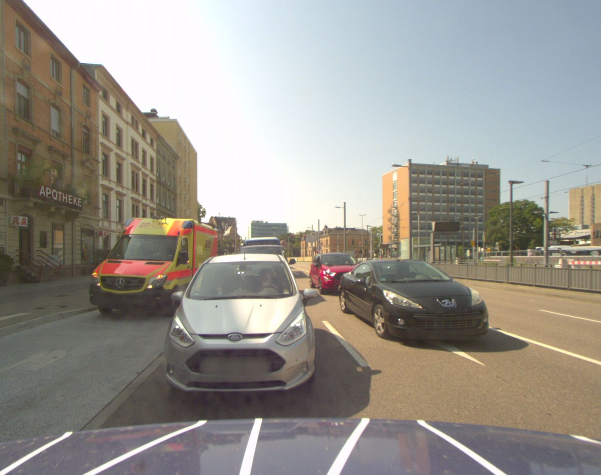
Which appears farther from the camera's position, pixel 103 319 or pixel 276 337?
pixel 103 319

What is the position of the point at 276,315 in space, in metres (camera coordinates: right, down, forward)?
(-0.31, 0.89, 3.54)

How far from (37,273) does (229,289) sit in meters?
16.8

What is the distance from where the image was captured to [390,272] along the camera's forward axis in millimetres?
6815

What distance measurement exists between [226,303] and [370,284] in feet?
10.1

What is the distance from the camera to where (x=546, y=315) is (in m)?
9.21

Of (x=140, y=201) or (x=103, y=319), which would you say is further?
(x=140, y=201)

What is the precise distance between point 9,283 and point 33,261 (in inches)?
62.6

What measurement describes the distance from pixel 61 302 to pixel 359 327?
388 inches

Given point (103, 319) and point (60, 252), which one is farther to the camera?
point (60, 252)

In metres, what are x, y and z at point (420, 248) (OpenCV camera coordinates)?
(17.37, 1.84, 50.31)

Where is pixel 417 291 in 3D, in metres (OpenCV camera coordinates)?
(2.00, 0.97, 5.86)

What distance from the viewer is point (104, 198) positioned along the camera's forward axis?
25.7 metres

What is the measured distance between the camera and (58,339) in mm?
5433

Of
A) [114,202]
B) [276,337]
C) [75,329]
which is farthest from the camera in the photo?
[114,202]

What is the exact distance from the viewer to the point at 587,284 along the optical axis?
39.8ft

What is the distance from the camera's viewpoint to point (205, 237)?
10642 millimetres

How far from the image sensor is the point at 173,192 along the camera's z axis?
44.8 m

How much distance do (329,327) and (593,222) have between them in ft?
273

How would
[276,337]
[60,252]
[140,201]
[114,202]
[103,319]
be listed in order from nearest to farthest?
1. [276,337]
2. [103,319]
3. [60,252]
4. [114,202]
5. [140,201]

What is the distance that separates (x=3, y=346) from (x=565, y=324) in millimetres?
11743

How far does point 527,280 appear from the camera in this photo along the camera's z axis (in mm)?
14582

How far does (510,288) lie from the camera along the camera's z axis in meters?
15.3
